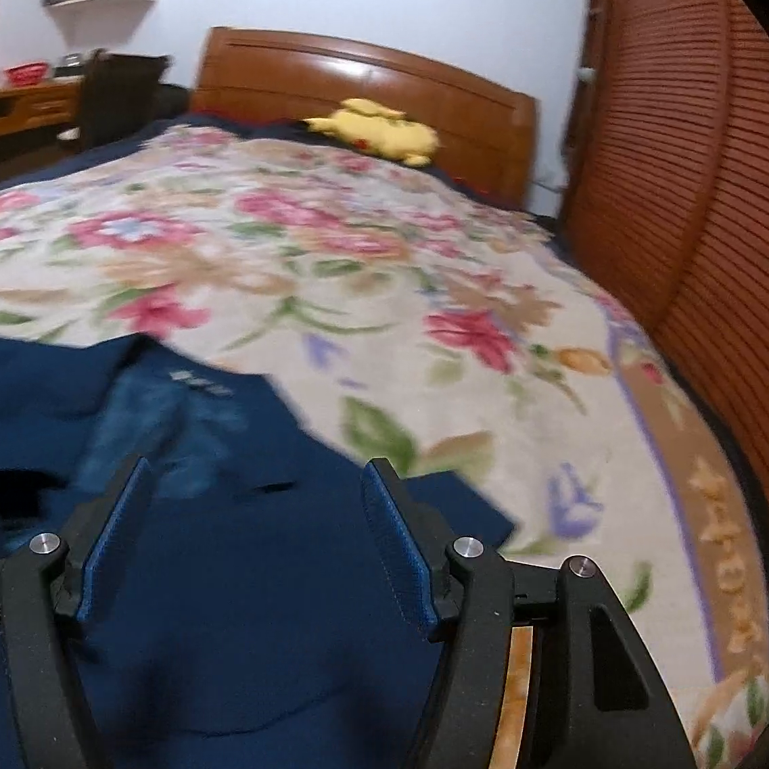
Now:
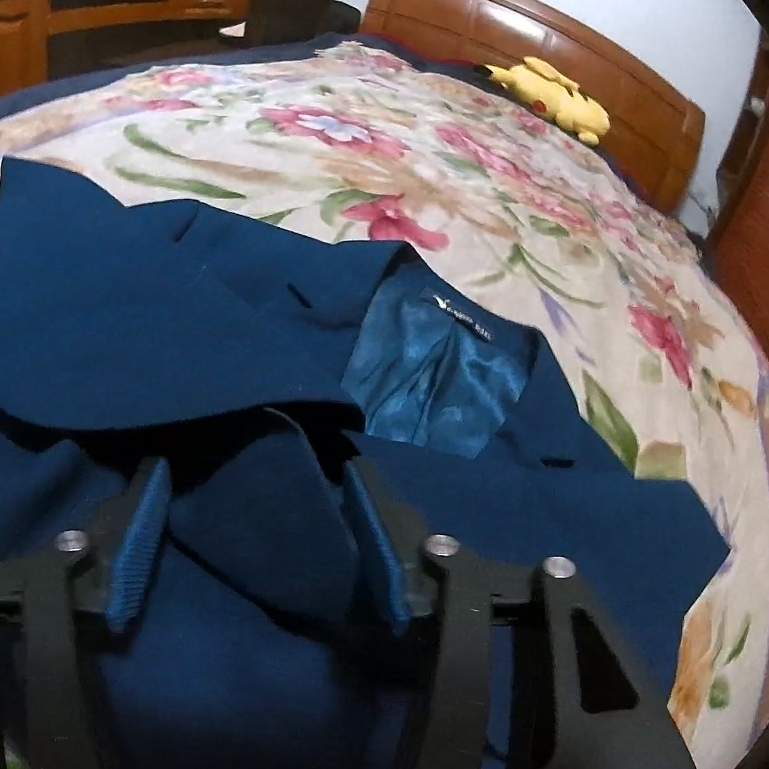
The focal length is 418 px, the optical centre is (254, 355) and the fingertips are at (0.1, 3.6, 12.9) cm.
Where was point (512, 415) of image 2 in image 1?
[238, 455]
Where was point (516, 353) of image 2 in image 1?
[252, 401]
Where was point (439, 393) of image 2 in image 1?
[169, 450]
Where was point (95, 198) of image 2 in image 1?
out of view
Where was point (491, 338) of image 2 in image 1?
[228, 393]
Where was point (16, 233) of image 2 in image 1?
out of view
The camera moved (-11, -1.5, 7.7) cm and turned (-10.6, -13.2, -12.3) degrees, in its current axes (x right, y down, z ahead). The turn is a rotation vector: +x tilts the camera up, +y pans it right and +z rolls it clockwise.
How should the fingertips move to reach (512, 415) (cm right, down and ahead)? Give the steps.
Match in image 1: (238, 455)
Lens distortion: too large to triangulate
Depth ~ 20.9 cm
Right of the camera ~ 15.1 cm
Down from the camera ~ 3.5 cm
Offset = (right, down, depth) - fingertips = (15.1, 3.5, 20.9) - (0.1, 3.6, 12.9) = (15.0, -0.1, 8.0) cm
Between the fingers? no
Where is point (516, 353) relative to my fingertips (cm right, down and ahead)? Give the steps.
Match in image 1: (252, 401)
Lens distortion: too large to triangulate
Depth ~ 24.9 cm
Right of the camera ~ 18.2 cm
Down from the camera ~ -0.1 cm
Offset = (right, down, depth) - fingertips = (18.2, -0.1, 24.9) - (0.1, 3.6, 12.9) = (18.1, -3.7, 12.0) cm
Between the fingers? no
